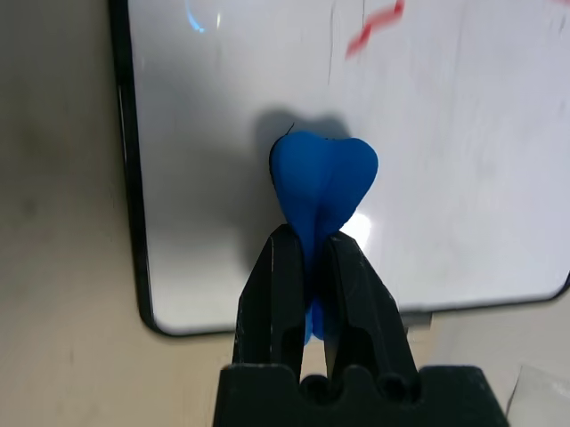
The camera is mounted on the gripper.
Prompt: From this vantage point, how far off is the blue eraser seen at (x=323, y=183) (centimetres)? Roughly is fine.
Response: 11 centimetres

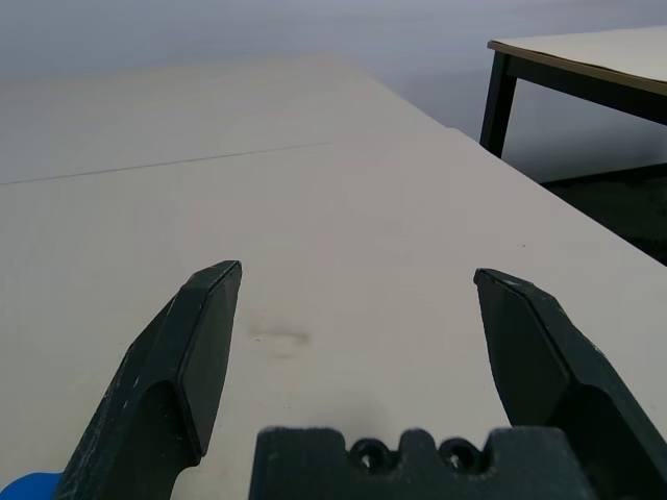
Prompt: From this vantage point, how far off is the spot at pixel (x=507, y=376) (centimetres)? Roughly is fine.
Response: 10 centimetres

